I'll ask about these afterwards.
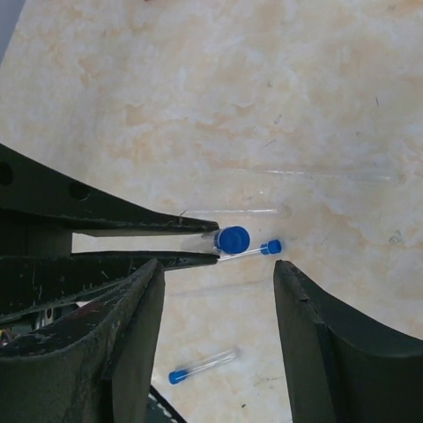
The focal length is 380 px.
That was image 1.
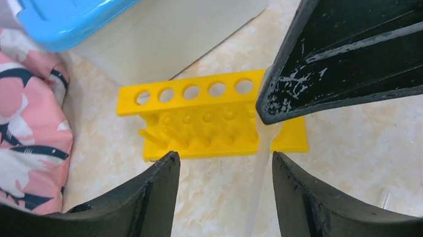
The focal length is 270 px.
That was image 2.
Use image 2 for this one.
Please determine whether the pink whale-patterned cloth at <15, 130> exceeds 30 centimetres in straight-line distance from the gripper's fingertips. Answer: Yes.
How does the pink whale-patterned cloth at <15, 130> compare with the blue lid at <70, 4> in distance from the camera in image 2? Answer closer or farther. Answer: Farther.
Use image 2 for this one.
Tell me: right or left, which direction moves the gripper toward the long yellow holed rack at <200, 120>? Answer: Left.
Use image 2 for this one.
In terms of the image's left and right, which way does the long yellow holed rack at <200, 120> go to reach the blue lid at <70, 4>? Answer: Left.
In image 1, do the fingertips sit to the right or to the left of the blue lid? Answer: Right.
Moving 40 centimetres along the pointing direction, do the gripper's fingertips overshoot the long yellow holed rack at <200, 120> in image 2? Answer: Yes.
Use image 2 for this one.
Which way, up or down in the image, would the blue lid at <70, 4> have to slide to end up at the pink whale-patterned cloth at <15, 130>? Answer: Down.
